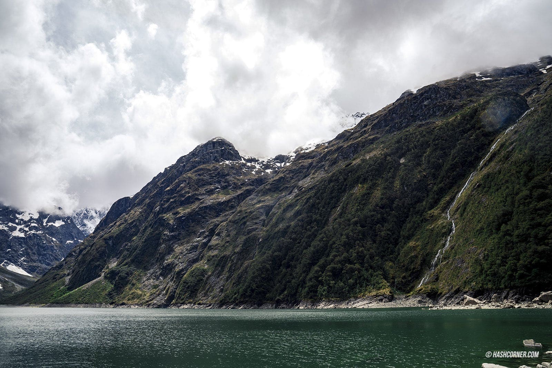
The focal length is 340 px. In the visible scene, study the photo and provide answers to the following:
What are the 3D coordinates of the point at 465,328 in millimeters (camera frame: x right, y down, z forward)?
(42299, 32254, 74812)

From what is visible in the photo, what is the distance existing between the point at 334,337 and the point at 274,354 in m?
20.7

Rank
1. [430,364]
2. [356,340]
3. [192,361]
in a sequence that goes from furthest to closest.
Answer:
[356,340], [192,361], [430,364]

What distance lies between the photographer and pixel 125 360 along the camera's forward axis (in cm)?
5744

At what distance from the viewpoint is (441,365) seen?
44594mm

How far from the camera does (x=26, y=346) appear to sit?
72.3 m

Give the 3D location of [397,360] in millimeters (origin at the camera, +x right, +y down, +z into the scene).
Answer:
(17840, 25913, 49188)

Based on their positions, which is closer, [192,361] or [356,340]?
[192,361]

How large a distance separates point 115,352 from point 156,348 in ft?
25.2

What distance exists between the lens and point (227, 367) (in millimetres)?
50250

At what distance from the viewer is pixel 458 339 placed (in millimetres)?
62188

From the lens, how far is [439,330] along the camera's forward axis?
7519cm

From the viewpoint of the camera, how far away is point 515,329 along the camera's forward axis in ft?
223

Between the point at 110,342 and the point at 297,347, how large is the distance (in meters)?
44.7

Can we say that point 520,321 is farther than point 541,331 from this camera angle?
Yes

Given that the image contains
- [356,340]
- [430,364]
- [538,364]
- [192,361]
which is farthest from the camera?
[356,340]

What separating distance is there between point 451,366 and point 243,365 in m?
29.4

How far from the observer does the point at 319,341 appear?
70.9 metres

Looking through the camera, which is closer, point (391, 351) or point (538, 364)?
point (538, 364)

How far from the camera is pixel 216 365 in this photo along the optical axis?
2057 inches

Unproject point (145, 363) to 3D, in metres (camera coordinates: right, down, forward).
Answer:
(-21.34, 29.24, 54.66)

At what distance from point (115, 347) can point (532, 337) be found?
79.7m

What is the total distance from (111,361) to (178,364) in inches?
502
